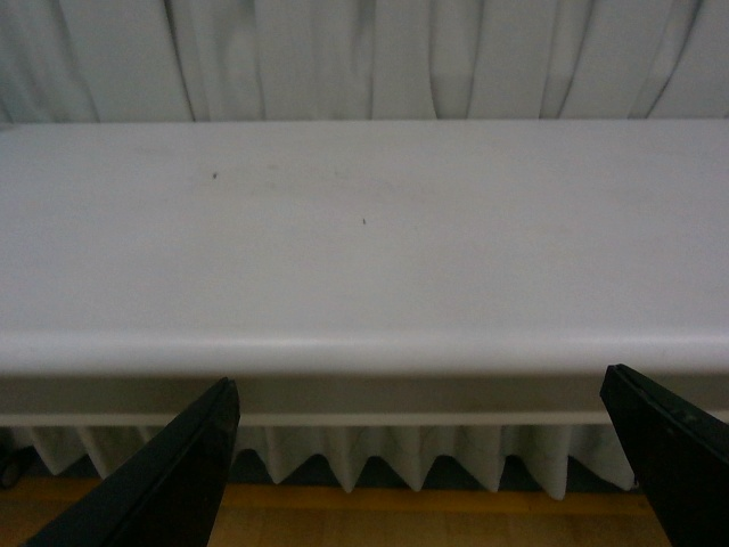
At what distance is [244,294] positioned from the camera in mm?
303

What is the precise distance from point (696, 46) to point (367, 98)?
1.333 ft

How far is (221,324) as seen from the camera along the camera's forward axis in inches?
11.03

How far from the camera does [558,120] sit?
0.637 metres

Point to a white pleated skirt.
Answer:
[344, 456]

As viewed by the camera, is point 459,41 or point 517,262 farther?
point 459,41

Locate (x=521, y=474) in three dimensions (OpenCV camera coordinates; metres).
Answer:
(0.310, 0.389, 0.895)

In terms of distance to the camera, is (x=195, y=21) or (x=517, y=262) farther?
(x=195, y=21)

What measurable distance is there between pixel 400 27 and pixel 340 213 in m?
0.290

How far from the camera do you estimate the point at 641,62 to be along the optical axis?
0.558 meters

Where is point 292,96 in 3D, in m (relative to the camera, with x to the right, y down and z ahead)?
(-0.094, -0.235, 0.583)

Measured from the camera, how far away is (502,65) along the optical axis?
1.883 feet

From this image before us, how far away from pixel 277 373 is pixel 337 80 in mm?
445

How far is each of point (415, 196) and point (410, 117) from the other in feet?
0.730

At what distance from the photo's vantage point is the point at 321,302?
294 mm

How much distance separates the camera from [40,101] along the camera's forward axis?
61.3 centimetres

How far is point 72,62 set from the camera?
58.7cm

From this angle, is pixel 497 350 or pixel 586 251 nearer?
pixel 497 350
